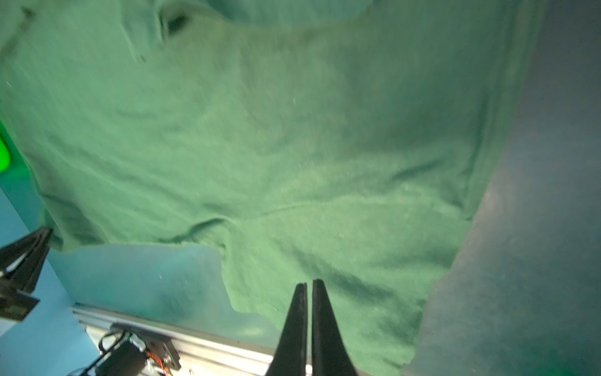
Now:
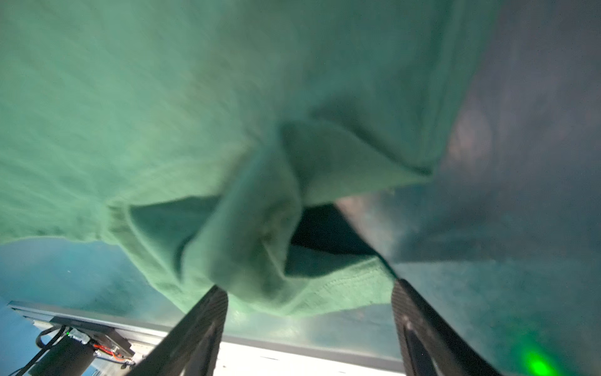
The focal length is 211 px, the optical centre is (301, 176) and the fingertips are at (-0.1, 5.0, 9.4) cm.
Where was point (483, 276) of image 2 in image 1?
[509, 299]
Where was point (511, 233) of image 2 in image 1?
[524, 268]
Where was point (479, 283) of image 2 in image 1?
[507, 305]
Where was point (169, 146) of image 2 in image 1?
[301, 193]
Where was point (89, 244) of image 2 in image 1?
[196, 254]
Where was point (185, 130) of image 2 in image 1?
[316, 185]
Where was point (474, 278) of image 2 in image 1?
[502, 300]
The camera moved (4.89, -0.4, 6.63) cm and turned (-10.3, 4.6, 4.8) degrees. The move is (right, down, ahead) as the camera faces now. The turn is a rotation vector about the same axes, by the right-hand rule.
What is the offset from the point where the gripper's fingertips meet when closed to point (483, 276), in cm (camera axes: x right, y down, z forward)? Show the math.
In image 1: (509, 299)
Lens distortion: small
Corrected for the turn = (509, 299) rotated by (10.3, -4.6, -4.8) degrees = (472, 232)
Parallax in y = 232 - 276 = -44 px
Pixels from centre = 232 - 176 = 56 px
Depth = (focal length * move down - pixels from centre * move ahead) / parallax = (211 * (-0.4) - 56 * 6.63) / (-44) = (-84.4 - 371.28) / (-44) = -455.68 / (-44) = 10.4 cm
Right of the camera ~ 9.0 cm
Down from the camera ~ 4.6 cm
From the fingertips = (right, down, depth) - fingertips = (9.0, 4.6, 10.4) - (-0.1, 5.0, 9.4) = (9.1, -0.4, 1.0) cm
Would closing now pinch that exact spot? no
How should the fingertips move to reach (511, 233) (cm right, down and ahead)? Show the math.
In image 1: (524, 268)
Lens distortion: small, but non-square pixels can throw off triangulation
Estimated depth ~ 8.2 cm
Right of the camera = (x - centre x) * depth / focal length = (511 - 301) * 8.2 / 211 = 8.2 cm
Down from the camera = (y - centre y) * depth / focal length = (233 - 176) * 8.2 / 211 = 2.2 cm
From the fingertips = (right, down, depth) - fingertips = (8.2, 2.2, 8.2) - (-0.1, 5.0, 9.4) = (8.3, -2.8, -1.2) cm
Would closing now pinch that exact spot? no
